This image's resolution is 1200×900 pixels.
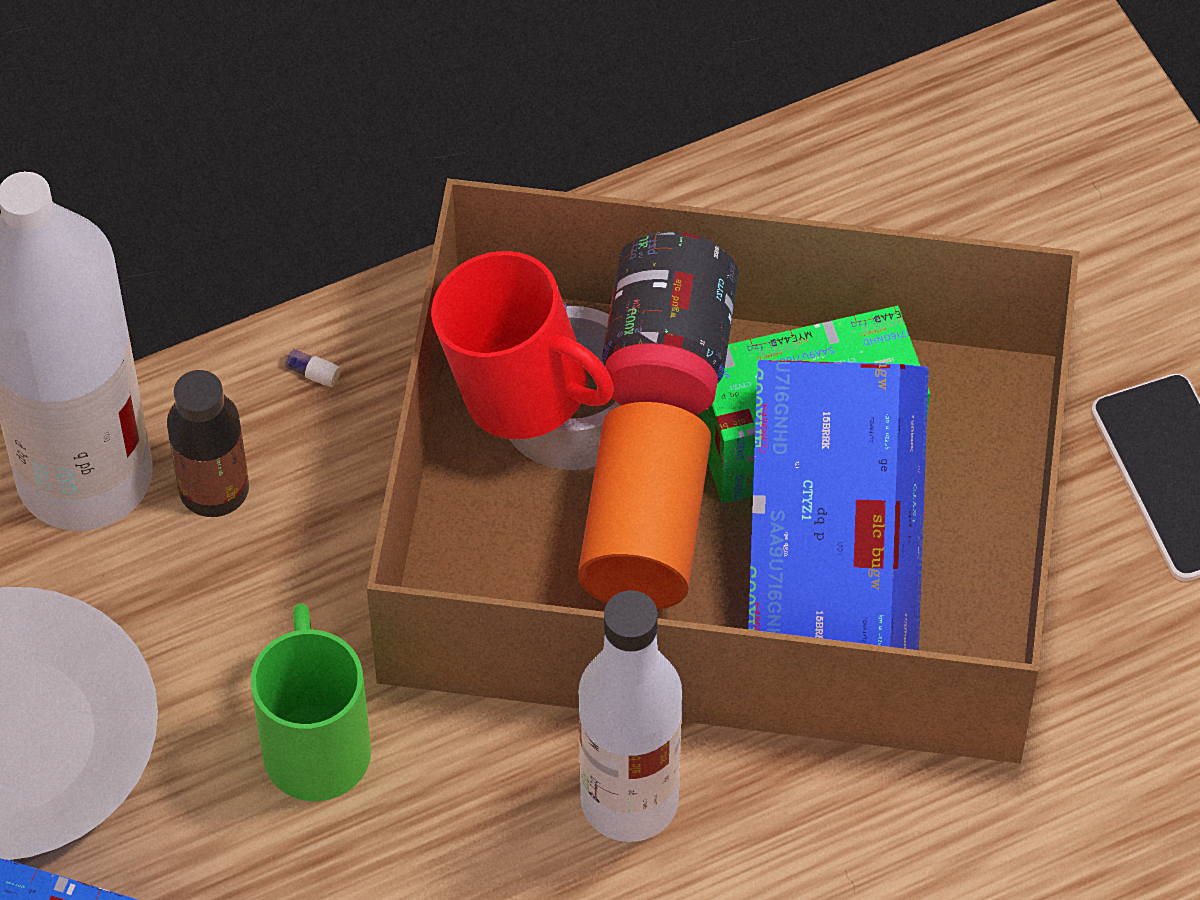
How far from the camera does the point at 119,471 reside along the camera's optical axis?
2564mm

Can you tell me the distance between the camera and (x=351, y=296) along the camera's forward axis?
269.5 cm

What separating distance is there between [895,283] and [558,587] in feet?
0.955

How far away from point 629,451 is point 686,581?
0.089 metres

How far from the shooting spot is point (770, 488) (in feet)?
8.182

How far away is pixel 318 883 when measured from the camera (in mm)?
2476

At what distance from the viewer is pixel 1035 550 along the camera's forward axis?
259.1 cm

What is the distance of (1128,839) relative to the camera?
2.489 m

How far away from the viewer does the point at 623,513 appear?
8.162 feet

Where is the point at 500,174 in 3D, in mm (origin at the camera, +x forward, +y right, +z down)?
(3765, -91, -252)

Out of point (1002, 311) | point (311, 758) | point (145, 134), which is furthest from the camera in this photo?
point (145, 134)

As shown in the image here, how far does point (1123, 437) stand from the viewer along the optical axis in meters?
2.628

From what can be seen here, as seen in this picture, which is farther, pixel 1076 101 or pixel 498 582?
pixel 1076 101

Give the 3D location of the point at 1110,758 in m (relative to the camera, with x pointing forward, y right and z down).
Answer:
(2.518, 0.313, 0.189)

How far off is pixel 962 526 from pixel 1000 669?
0.652ft

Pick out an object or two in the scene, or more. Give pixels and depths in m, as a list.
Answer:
- mug (514, 346): 2.593 m

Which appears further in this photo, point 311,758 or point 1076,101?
point 1076,101
